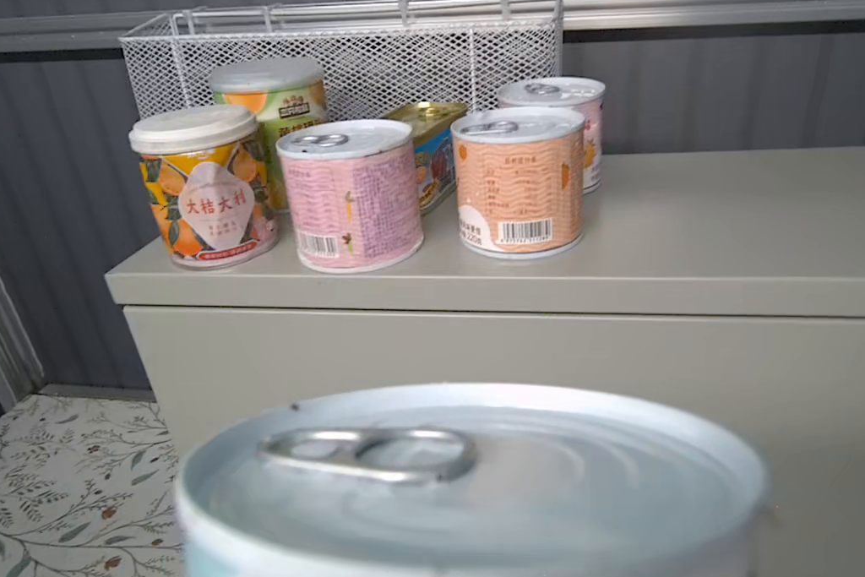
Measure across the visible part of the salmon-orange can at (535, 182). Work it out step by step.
Physical span ≈ 6.7 cm
Opposite edges: (457, 182), (582, 182)
Apparent span = 582 - 457 = 125 px
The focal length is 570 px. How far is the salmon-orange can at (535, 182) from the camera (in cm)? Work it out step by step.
Depth = focal length · physical span / apparent span = 570 · 6.7 / 125 = 30.6 cm
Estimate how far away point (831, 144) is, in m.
0.559
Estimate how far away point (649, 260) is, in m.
0.302
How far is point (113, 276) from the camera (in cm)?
33.5
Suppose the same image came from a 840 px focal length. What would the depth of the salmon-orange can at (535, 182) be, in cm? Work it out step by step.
Depth = focal length · physical span / apparent span = 840 · 6.7 / 125 = 45.0 cm
